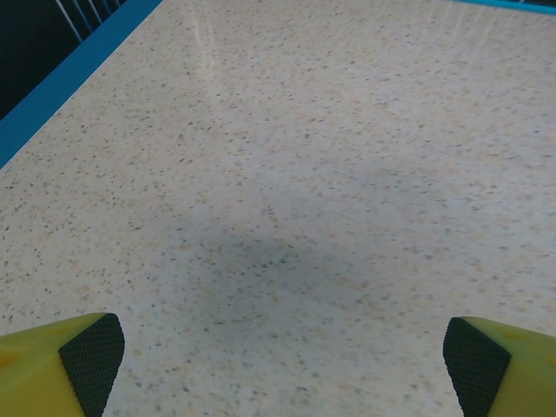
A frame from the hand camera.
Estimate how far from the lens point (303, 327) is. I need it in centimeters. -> 19.9 cm
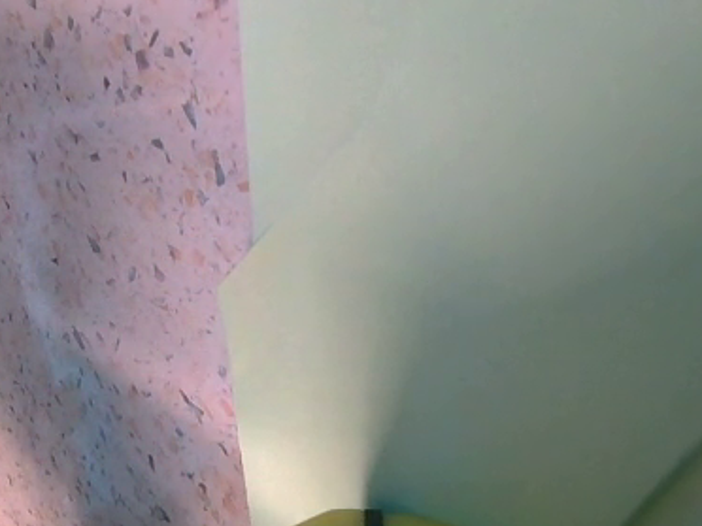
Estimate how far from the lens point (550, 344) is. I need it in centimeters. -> 6.8 cm
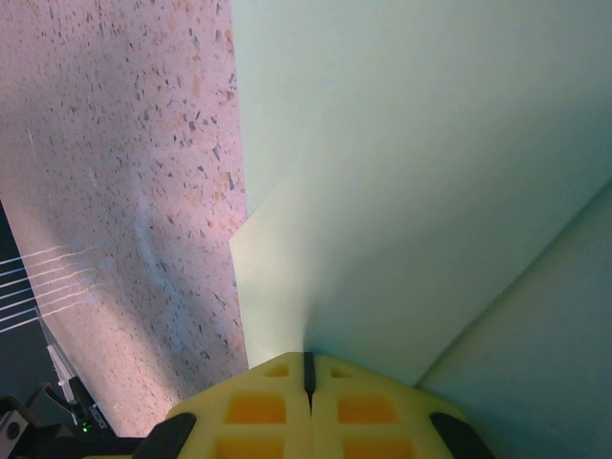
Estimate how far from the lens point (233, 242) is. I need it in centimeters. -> 10.5 cm
